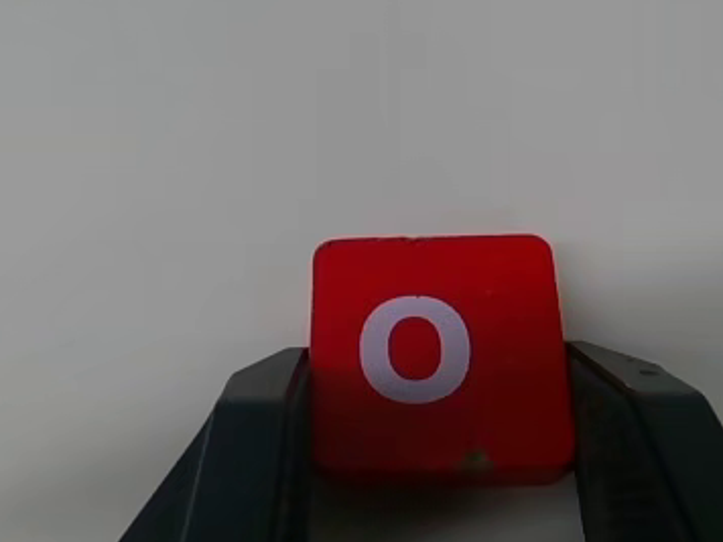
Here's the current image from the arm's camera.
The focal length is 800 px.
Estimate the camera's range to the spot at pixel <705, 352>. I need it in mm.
111 mm from the camera.
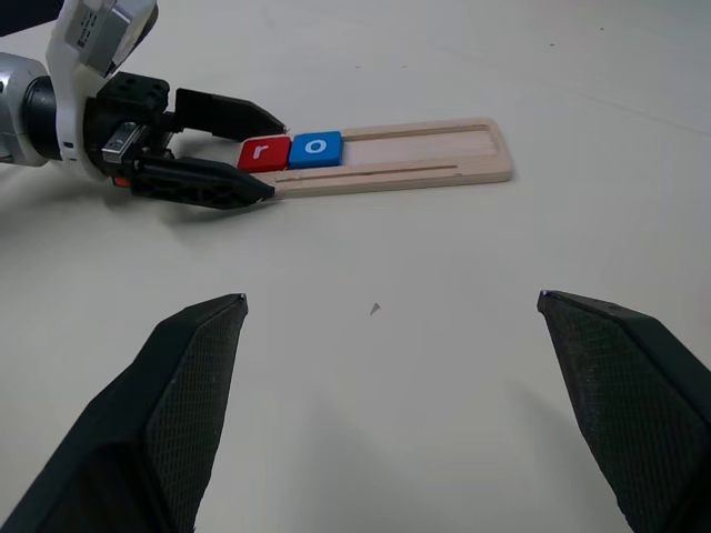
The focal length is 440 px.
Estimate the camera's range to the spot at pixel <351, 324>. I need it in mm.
189 mm from the camera.
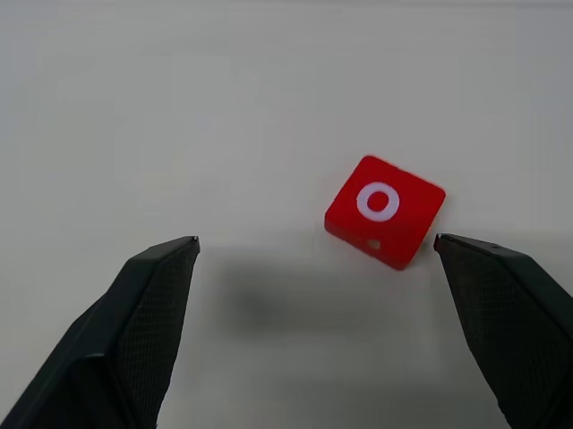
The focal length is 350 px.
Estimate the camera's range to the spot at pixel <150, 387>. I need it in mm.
67 mm from the camera.
